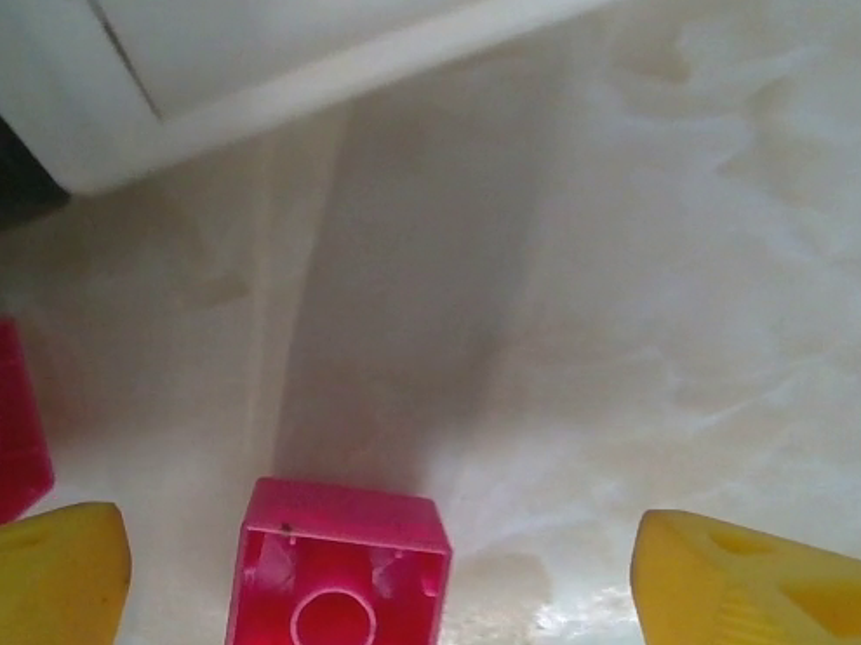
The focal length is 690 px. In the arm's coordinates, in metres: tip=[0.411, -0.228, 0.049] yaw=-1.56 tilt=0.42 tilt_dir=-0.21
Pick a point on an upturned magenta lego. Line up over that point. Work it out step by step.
Upturned magenta lego: at (334, 597)
Where the gripper would land: (370, 501)
Error right in the image ≈ -0.005 m
Error up in the image ≈ -0.016 m
Image right, in the arm's axes = (cos(yaw), sin(yaw)) = (cos(-1.56), sin(-1.56)) = (0.011, -1.000)
Image up, in the arm's axes = (-sin(yaw), cos(yaw)) = (1.000, 0.011)
Move = error right × image right + error up × image up = -0.005 × (0.011, -1.000) + (-0.016) × (1.000, 0.011) = (-0.016, 0.005) m
Goal = tip + move = (0.411, -0.228) + (-0.016, 0.005) = (0.395, -0.223) m
Distance to move = √((-0.016)² + 0.005²) = 0.017 m
Already lined up (within 0.02 m)? 0.017 < 0.02, so yes
